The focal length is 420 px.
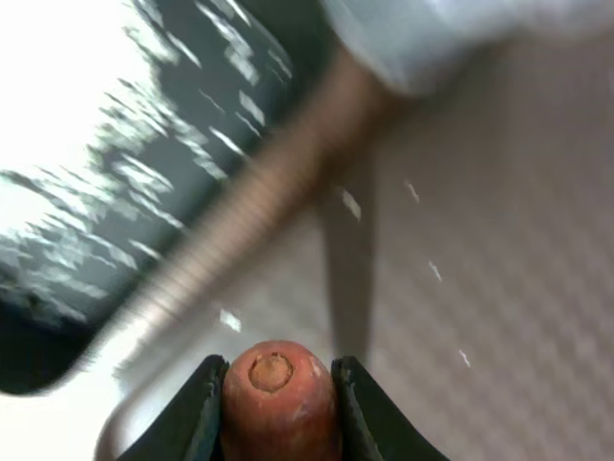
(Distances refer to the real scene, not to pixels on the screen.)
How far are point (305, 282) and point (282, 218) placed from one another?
3.4 centimetres

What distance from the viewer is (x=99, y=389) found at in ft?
0.620

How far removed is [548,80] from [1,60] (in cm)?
25.1

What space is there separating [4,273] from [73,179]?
52 millimetres

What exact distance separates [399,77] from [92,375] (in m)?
0.201

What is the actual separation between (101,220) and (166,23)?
0.090 metres

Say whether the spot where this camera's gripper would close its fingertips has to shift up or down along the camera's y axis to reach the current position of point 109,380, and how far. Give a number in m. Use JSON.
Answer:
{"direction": "down", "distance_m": 0.037}

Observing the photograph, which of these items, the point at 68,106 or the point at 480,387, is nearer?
the point at 68,106

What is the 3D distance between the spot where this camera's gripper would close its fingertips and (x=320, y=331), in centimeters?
11.7

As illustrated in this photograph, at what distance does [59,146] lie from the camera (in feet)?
0.556

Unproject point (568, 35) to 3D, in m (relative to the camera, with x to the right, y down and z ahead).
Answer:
(0.129, -0.096, 0.214)

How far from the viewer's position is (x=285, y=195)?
0.642 feet

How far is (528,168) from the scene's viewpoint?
220mm

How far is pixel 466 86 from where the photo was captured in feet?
0.676

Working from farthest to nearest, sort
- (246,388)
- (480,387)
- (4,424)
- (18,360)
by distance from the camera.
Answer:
(480,387)
(4,424)
(18,360)
(246,388)

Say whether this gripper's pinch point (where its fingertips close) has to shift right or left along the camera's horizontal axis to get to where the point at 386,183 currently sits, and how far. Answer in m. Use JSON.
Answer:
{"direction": "right", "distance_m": 0.046}

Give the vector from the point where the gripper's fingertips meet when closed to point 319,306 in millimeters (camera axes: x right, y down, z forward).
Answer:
(14, 4, 112)

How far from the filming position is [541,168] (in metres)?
0.222

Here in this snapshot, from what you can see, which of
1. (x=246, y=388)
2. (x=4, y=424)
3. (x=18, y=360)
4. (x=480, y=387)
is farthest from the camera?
(x=480, y=387)

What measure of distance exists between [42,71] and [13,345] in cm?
11.6

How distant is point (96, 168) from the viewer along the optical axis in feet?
0.572

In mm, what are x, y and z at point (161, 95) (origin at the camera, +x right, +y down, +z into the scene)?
(-63, -59, 176)

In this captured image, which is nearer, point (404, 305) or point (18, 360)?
point (18, 360)

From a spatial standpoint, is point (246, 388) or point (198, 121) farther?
point (198, 121)

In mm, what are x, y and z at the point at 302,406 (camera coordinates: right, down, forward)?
(-1, 33, 79)

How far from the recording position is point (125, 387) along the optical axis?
0.192 meters

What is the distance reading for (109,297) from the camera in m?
0.184
